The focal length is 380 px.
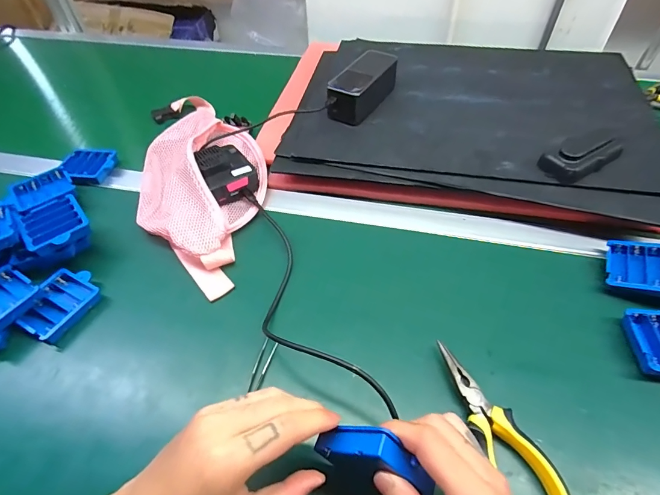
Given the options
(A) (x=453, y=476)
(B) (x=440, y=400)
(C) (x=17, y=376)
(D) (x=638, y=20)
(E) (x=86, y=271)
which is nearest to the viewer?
(A) (x=453, y=476)

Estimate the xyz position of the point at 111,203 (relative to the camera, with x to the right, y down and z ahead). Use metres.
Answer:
(-0.293, -0.059, 0.514)

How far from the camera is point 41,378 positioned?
36.8cm

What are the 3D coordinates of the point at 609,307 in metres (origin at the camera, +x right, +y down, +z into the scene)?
(0.293, 0.063, 0.401)

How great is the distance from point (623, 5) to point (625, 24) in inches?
1.63

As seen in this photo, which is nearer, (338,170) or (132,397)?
(132,397)

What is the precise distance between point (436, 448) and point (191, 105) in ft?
2.141

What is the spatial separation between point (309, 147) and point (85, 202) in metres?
0.313

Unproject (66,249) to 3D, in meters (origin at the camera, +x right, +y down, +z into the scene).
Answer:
(-0.299, 0.002, 0.433)

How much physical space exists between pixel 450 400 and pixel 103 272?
398mm

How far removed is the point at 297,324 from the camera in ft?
1.315

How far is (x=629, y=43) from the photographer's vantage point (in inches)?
35.17

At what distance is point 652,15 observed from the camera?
84.5 centimetres

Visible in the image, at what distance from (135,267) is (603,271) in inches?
20.70

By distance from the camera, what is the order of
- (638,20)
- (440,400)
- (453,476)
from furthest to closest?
(638,20) > (440,400) > (453,476)

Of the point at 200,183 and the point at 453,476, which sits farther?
the point at 200,183

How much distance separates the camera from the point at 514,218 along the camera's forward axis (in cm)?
47.0

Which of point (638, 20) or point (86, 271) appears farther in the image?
point (638, 20)

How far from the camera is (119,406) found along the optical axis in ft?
1.139

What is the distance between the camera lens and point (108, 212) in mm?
501

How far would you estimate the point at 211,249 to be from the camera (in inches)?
17.29

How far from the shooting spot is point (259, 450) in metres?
0.221

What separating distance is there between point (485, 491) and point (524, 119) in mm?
482
